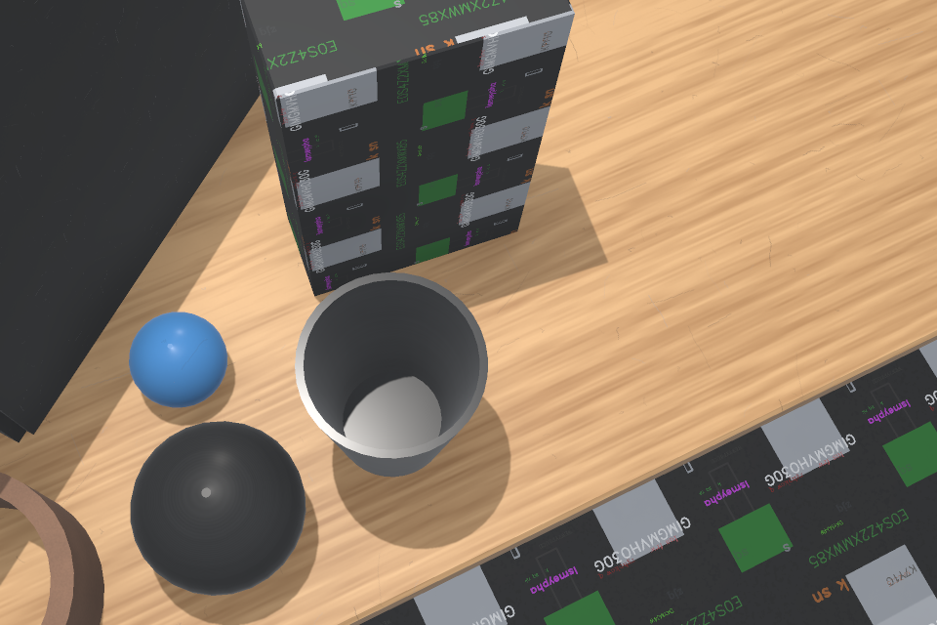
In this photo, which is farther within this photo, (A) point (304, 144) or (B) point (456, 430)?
(B) point (456, 430)

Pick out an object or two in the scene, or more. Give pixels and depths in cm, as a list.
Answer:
- cup (391,370): 50.8 cm

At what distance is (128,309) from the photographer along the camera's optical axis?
0.515m

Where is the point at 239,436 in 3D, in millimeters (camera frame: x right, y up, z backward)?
(-87, -47, -445)

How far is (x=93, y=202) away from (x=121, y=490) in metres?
0.125

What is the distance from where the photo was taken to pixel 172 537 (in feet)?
1.399

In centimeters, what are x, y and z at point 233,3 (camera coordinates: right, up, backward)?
(-9.4, 12.4, -47.4)

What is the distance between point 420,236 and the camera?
1.637ft

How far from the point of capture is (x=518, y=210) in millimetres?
512

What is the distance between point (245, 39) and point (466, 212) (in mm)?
121

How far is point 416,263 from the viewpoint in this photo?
20.78 inches

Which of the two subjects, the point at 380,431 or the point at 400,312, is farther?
the point at 380,431

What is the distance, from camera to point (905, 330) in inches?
21.02

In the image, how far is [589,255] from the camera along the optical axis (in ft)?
1.759

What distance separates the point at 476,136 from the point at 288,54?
3.61 inches

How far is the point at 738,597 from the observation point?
3.745 ft

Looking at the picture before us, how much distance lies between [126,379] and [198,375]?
50 mm

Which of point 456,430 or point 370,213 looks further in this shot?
point 370,213
